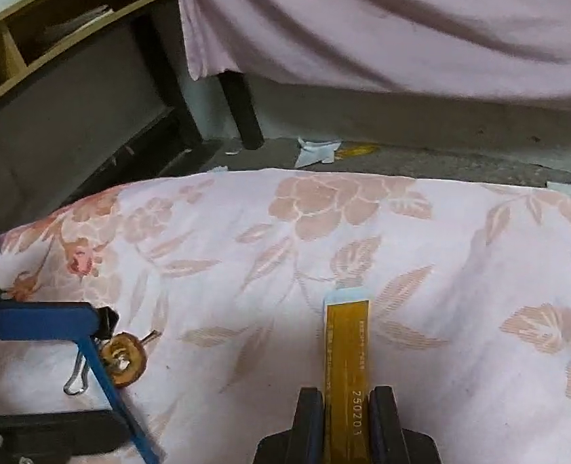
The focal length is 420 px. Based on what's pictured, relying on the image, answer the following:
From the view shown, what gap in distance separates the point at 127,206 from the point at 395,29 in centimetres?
69.9

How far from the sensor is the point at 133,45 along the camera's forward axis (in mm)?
1213

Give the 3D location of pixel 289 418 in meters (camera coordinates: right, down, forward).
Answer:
(0.000, 0.060, 0.125)

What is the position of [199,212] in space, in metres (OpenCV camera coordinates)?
(-0.045, -0.011, 0.218)

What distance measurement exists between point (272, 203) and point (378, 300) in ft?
0.257

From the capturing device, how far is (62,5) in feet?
2.595

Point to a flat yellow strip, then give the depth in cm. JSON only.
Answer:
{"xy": [348, 355], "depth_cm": 12.8}

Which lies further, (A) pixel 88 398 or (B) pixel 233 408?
(A) pixel 88 398

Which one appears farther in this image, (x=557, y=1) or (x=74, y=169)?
(x=74, y=169)

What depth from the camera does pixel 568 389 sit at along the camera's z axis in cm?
9.3

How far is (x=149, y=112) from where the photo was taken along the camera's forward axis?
4.365ft

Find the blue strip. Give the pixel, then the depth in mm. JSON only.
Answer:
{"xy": [102, 375], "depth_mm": 159}

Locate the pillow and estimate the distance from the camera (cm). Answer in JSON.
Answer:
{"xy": [242, 247], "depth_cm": 18.7}

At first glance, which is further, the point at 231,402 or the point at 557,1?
the point at 557,1

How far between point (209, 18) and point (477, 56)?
62.7cm

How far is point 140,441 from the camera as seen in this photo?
0.133 metres

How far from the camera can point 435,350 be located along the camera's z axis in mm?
119

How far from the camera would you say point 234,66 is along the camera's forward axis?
3.422 feet

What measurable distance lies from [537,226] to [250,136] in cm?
119.4

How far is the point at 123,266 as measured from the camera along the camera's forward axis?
213 millimetres
